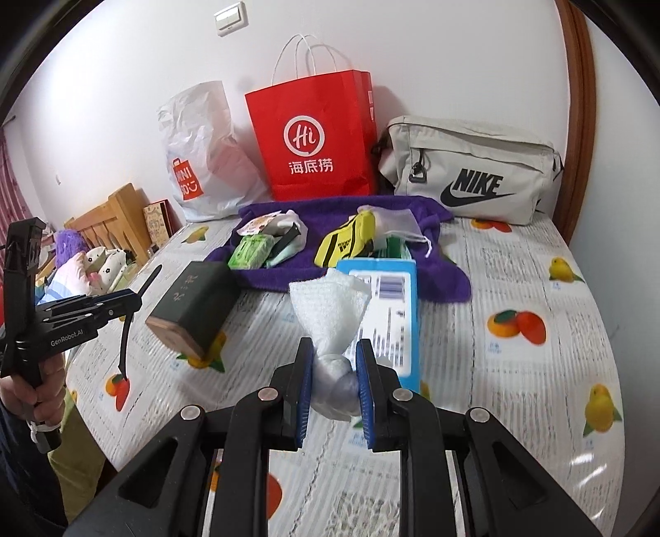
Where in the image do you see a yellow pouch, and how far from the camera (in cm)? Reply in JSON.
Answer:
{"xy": [347, 242], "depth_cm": 33.9}

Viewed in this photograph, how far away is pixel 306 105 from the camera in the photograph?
37.9 centimetres

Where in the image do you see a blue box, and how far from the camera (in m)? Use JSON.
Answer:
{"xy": [388, 306], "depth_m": 0.227}

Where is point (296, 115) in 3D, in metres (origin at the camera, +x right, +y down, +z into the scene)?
(-0.072, -0.308, 0.398)

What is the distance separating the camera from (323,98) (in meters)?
0.364

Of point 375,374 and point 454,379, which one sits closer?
point 375,374

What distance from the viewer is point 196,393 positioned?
24.2 centimetres

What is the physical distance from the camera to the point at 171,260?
1.540ft

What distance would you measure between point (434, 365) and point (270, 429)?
0.212 meters

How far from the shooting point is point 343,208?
464 mm

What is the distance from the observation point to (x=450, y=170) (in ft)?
1.232

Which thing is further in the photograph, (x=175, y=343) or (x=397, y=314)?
(x=175, y=343)

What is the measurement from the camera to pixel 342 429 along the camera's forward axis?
0.201m

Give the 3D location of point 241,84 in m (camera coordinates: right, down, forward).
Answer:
(-0.234, -0.490, 0.462)

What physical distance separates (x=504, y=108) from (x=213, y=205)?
27.11 inches

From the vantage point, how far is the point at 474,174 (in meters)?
0.362

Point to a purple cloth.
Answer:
(431,210)

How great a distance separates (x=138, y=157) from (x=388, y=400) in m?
1.105

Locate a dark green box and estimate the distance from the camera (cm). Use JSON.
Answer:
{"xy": [194, 306], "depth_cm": 26.6}

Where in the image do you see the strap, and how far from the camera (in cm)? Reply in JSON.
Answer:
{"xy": [130, 318], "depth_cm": 19.3}

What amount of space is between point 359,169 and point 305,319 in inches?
15.72

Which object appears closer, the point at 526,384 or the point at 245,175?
the point at 526,384

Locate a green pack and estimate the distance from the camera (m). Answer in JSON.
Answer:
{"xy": [250, 252], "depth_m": 0.364}
